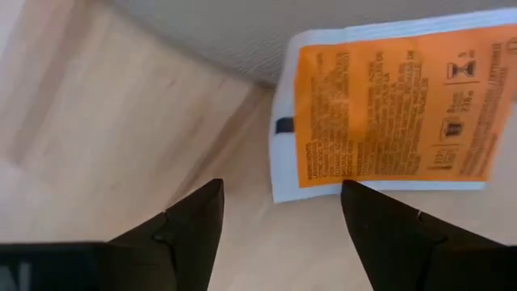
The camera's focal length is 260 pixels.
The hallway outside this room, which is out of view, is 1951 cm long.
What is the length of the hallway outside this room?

The hallway is 1951 cm long.

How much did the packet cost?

I can't tell from the photo.

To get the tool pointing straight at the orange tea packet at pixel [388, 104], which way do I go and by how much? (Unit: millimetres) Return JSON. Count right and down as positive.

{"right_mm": 36, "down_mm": -38}

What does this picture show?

An orange packet with a white border and dark printing lies on a light wooden surface, near a grey object at the top and in front of your two black gripper fingers.

